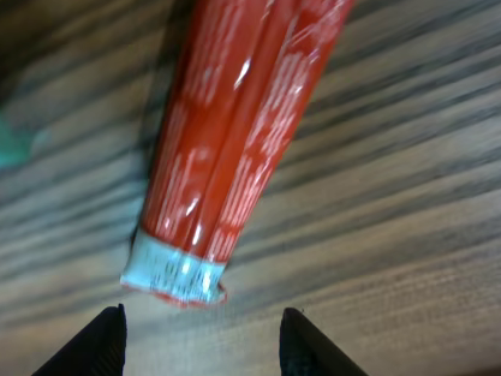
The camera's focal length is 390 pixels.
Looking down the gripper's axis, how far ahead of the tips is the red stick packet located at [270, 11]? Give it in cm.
1.6 centimeters
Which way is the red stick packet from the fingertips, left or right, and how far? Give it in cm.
1.4 centimeters to the right
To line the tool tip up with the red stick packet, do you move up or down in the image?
up
